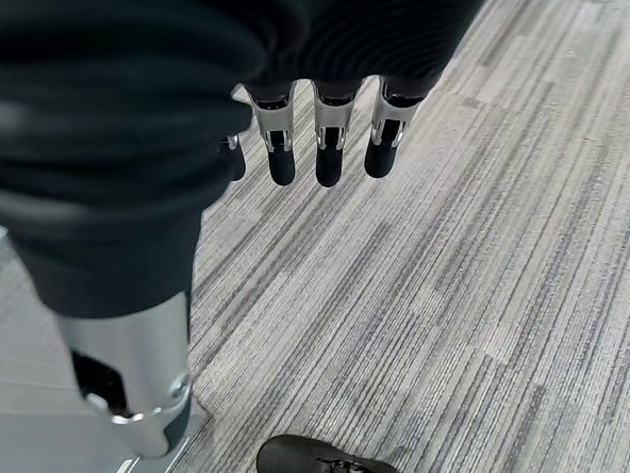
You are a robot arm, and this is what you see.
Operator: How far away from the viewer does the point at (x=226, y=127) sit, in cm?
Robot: The camera is 6.3 centimetres from the point at (x=226, y=127).
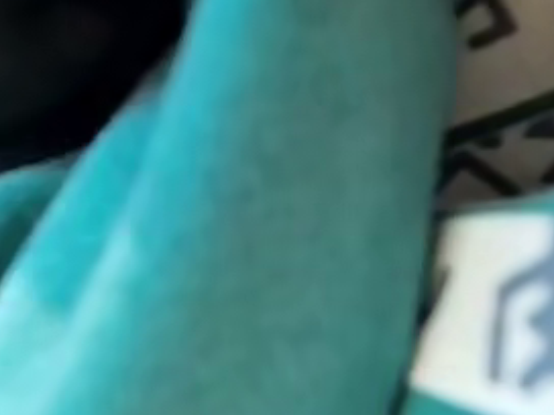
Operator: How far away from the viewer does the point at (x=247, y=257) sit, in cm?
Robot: The camera is 7.1 centimetres from the point at (x=247, y=257).
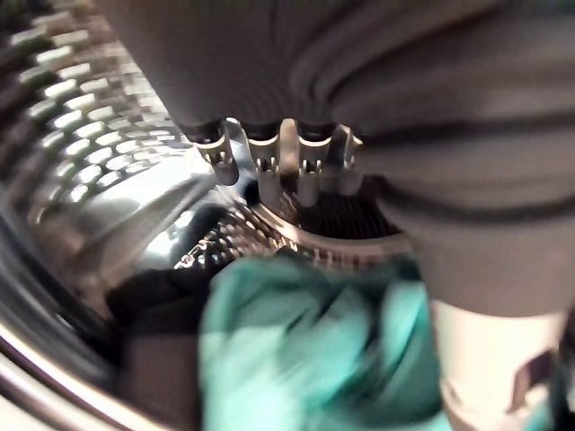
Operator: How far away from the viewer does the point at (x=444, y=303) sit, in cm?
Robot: The camera is 7.6 centimetres from the point at (x=444, y=303).
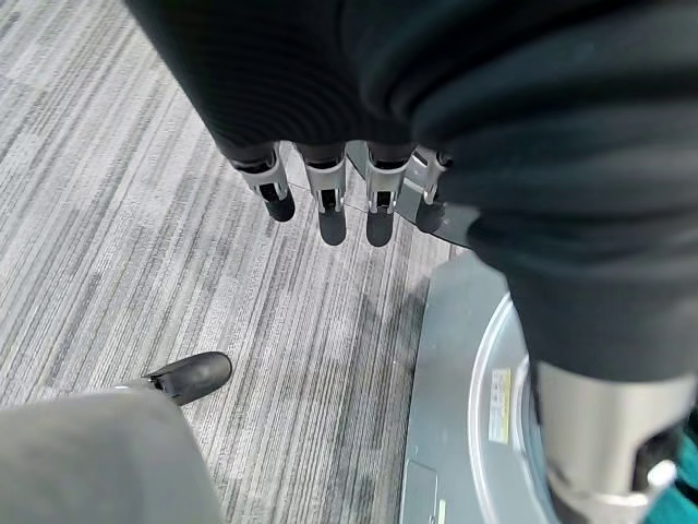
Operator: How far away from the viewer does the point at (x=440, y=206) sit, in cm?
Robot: The camera is 12.9 centimetres from the point at (x=440, y=206).
